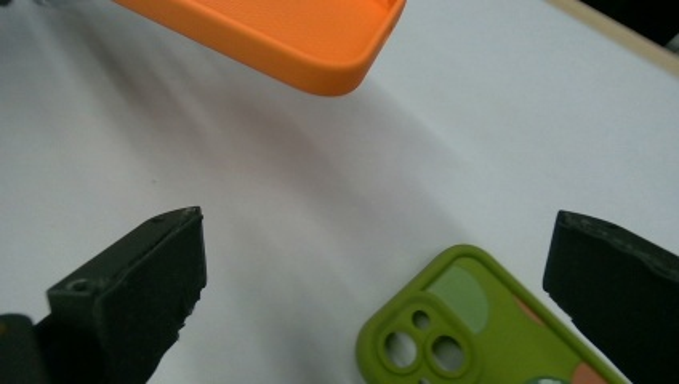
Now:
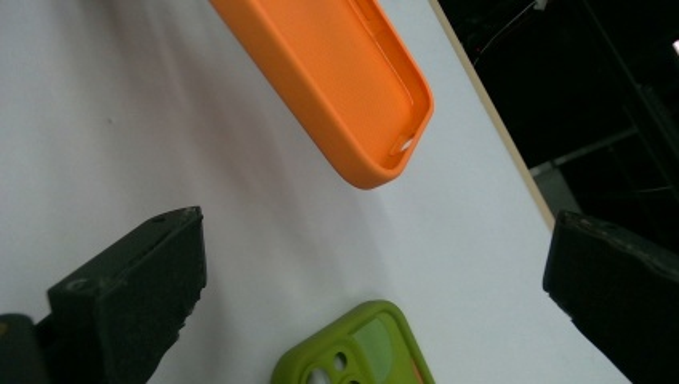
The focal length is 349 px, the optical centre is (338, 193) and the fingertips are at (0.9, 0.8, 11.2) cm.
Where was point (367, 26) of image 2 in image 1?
out of view
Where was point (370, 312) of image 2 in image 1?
[444, 261]
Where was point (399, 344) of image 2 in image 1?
[493, 285]
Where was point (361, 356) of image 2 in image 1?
[444, 308]
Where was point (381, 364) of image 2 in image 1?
[474, 311]
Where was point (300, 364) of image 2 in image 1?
[370, 332]
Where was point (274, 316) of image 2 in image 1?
[340, 295]
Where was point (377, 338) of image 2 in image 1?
[460, 286]
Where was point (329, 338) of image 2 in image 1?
[399, 299]
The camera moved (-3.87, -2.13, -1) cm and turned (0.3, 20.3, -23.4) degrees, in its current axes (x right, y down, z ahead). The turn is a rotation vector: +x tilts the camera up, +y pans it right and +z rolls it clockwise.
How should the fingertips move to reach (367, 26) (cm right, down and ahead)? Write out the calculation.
Same point in image 1: out of view, so can't triangulate
Depth by eye ≈ 15.0 cm
Right of the camera = (x − centre x) × depth / focal length = (367 − 338) × 15.0 / 349 = 1.2 cm
Down from the camera = (y − centre y) × depth / focal length = (26 − 193) × 15.0 / 349 = -7.2 cm
Offset = (right, down, depth) − fingertips = (1.2, -7.2, 15.0) − (0.9, 0.8, 11.2) = (0.3, -8.0, 3.8) cm
Between the fingers? no
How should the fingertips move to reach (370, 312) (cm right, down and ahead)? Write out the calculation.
Same point in image 1: (444, 261)
Lens distortion: small
Corrected for the turn = (444, 261) rotated by (-0.3, -20.3, 23.4) degrees = (286, 272)
Shift in x = 286 − 370 = -84 px
Pixels from centre = 286 − 338 = -52 px
Depth = (focal length × move right − pixels from centre × move ahead) / shift = (349 × (-3.87) − (-52) × (-1)) / (-84) = (-1350.63 − 52) / (-84) = -1402.63 / (-84) = 16.7 cm
Right of the camera = (x − centre x) × depth / focal length = (370 − 338) × 16.7 / 349 = 1.5 cm
Down from the camera = (y − centre y) × depth / focal length = (312 − 193) × 16.7 / 349 = 5.7 cm
Offset = (right, down, depth) − fingertips = (1.5, 5.7, 16.7) − (0.9, 0.8, 11.2) = (0.6, 4.9, 5.5) cm
Between the fingers? no
